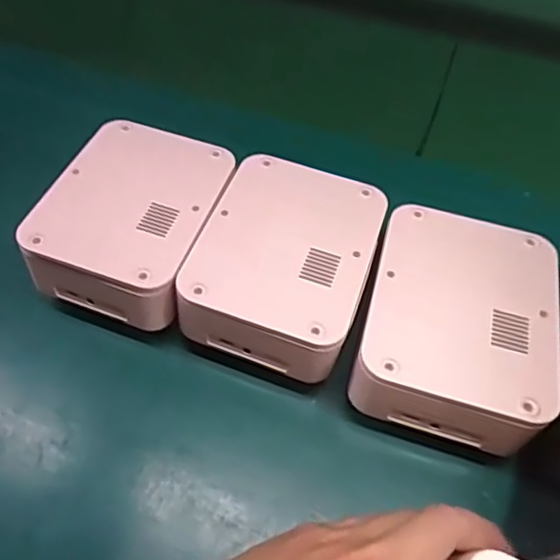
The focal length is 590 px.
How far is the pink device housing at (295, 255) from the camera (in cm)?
35.9
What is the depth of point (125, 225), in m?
0.35
